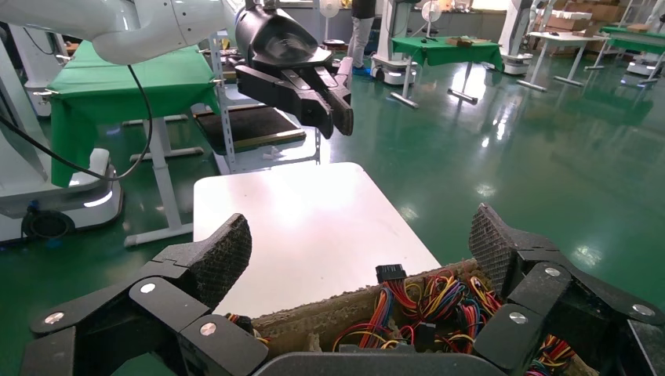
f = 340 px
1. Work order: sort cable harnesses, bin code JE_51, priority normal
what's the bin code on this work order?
JE_51
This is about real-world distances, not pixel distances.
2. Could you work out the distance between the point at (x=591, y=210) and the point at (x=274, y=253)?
201.0 cm
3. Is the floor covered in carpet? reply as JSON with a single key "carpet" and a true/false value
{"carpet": false}
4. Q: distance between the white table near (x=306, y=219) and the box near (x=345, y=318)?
45.9 cm
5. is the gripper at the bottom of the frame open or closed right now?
Open
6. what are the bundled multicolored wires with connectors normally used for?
Carrying power or electrical signals
